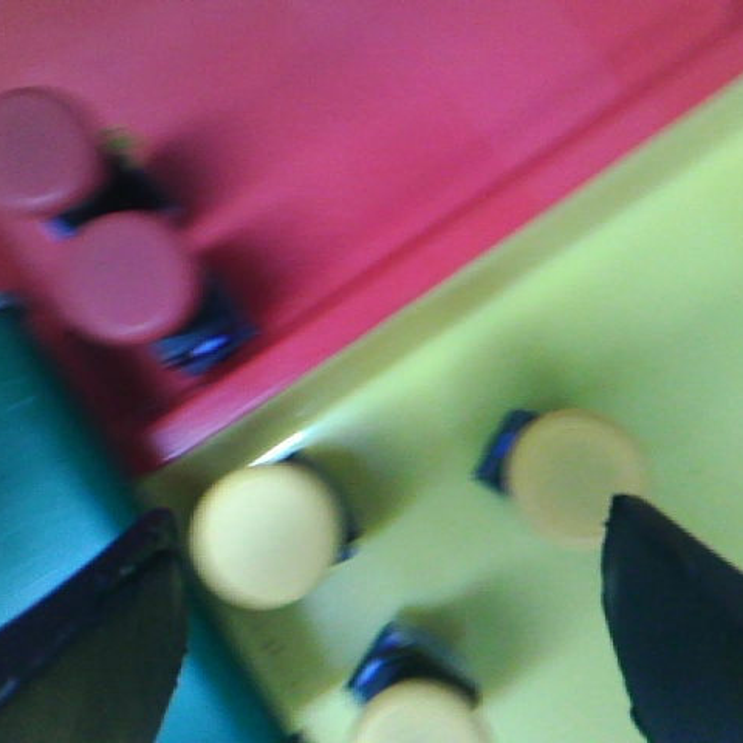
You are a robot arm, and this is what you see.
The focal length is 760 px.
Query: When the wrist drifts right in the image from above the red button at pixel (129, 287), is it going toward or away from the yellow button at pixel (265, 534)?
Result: toward
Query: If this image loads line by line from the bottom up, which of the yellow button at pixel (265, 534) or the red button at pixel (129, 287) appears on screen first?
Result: the yellow button
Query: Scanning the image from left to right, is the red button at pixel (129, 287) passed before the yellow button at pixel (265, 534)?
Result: yes
